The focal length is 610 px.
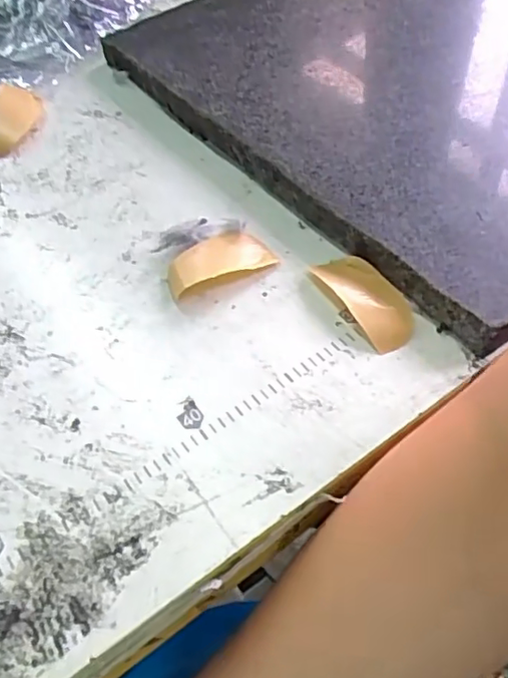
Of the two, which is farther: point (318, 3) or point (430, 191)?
point (318, 3)

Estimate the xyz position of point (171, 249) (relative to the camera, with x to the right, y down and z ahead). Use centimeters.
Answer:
(-4.8, -5.2, 35.4)

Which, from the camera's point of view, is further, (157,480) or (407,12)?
(407,12)

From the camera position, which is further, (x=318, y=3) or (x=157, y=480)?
(x=318, y=3)

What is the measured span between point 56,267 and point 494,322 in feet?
0.800

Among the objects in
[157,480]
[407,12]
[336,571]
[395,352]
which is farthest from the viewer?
[407,12]

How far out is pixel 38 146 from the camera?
433 millimetres

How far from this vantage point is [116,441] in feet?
0.949

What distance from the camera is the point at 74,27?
0.487 metres

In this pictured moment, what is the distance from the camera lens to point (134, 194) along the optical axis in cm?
39.2

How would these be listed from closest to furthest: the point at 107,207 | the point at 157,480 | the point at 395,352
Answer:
the point at 157,480, the point at 395,352, the point at 107,207

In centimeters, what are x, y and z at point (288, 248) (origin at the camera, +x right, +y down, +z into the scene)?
(2.0, -5.3, 35.5)

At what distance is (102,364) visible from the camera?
316 millimetres

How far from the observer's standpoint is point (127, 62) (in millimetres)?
462

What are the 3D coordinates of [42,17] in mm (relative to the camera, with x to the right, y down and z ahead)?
(-167, -254, 479)

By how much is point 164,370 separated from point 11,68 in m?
0.313

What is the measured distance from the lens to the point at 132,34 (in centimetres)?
47.6

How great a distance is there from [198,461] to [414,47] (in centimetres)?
34.5

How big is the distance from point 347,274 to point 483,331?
82mm

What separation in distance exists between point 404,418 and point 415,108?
0.219 meters

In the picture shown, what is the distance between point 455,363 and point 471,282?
1.65 inches

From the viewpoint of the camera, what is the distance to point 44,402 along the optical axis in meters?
0.305

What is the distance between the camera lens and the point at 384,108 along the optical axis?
1.306 feet
